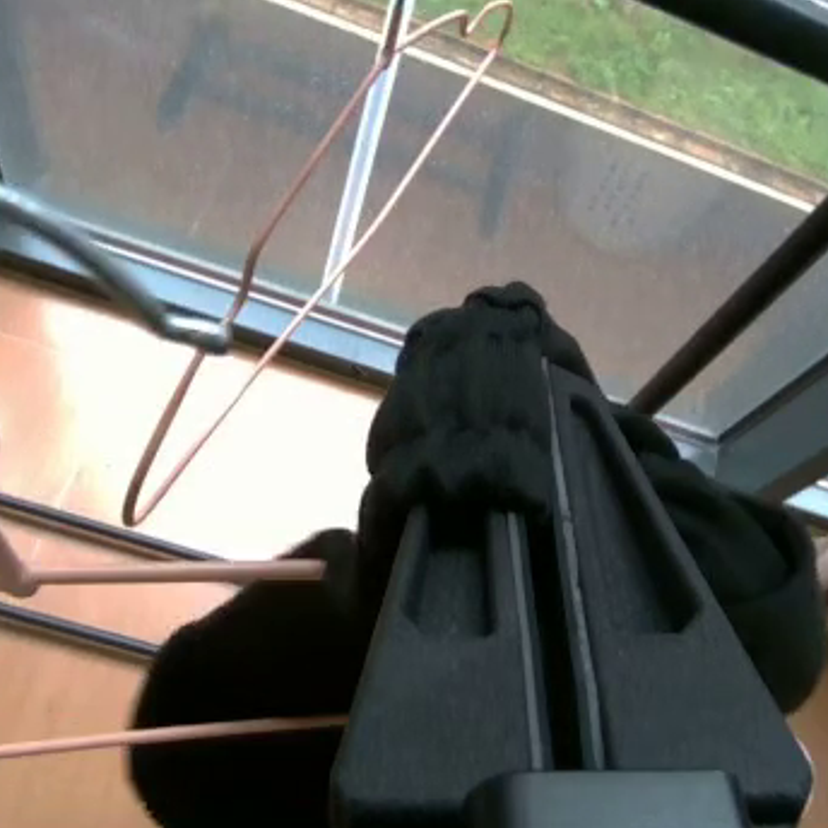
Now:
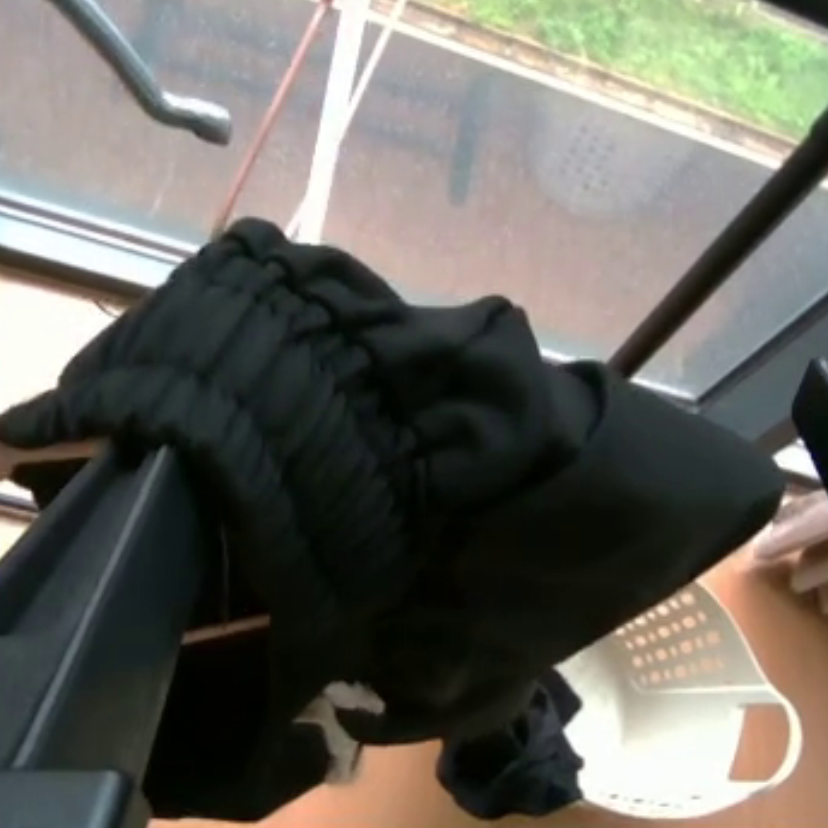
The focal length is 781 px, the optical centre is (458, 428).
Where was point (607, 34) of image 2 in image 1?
[639, 73]
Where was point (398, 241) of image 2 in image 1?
[427, 271]
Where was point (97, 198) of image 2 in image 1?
[138, 220]
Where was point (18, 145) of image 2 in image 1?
[66, 167]
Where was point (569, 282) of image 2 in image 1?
[594, 317]
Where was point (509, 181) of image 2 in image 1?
[538, 216]
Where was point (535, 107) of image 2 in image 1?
[567, 144]
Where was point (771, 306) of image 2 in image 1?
[795, 347]
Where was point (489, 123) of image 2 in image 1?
[522, 160]
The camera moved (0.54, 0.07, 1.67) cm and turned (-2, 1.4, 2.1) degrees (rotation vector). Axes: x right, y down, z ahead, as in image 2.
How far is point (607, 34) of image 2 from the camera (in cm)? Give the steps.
Match in image 1: (639, 73)
Lens distortion: small
With the camera's turn undone = (639, 73) rotated by (2, -1.4, -2.1) degrees = (608, 35)
Shift in x = 608 - 607 = 1 px, too small to triangulate
Depth by eye ≈ 103.0 cm
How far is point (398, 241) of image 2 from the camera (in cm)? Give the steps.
Match in image 1: (427, 271)
Lens distortion: small
With the camera's turn undone = (427, 271) rotated by (2, -1.4, -2.1) degrees = (401, 244)
Shift in x = 401 - 398 = 3 px, too small to triangulate
Depth by eye ≈ 145.5 cm
